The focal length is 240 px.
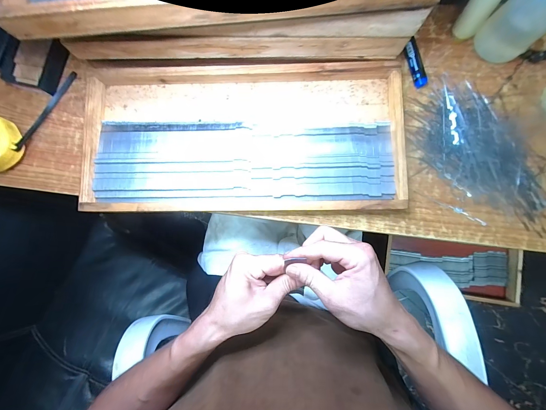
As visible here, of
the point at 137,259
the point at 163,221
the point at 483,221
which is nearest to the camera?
the point at 483,221

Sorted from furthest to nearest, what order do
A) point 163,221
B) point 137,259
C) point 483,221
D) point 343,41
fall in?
point 163,221
point 137,259
point 483,221
point 343,41

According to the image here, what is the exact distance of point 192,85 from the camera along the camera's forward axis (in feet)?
1.139

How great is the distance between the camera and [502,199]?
0.322 meters

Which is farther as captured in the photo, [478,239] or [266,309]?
[478,239]

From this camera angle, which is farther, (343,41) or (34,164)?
(34,164)

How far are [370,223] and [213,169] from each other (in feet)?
0.743

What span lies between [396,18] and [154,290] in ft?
2.562

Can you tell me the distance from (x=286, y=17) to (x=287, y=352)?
0.377 meters

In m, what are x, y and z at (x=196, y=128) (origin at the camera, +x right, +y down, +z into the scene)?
(-0.110, -0.110, 0.342)

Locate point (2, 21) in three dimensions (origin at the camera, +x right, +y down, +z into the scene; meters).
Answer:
(-0.259, -0.175, 0.229)

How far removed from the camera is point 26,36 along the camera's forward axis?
250mm

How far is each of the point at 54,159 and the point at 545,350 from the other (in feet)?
5.726

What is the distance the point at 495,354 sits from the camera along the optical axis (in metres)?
1.071

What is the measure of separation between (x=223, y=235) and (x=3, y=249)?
22.85 inches

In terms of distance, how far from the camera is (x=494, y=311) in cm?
99.3

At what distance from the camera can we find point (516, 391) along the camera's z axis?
100.8 cm

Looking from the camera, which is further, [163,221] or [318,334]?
[163,221]

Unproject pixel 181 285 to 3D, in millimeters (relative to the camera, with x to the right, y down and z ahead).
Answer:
(-262, 230, 685)

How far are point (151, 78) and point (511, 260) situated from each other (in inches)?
46.11

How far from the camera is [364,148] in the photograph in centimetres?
33.0

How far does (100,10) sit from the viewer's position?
0.225 m

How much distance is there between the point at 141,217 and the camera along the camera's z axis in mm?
999
